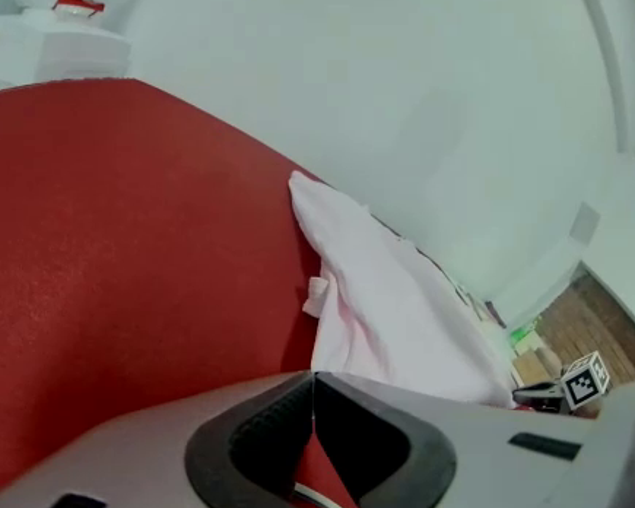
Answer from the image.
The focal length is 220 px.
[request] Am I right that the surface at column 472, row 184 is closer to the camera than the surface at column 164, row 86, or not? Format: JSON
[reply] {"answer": false}
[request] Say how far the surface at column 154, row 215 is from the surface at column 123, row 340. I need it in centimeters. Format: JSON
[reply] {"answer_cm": 9.9}
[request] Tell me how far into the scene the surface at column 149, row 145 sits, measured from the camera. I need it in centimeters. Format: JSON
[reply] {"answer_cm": 20.1}
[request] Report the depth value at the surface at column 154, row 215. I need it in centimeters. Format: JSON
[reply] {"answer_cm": 13.8}
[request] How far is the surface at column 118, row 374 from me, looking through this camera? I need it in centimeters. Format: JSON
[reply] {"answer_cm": 6.4}
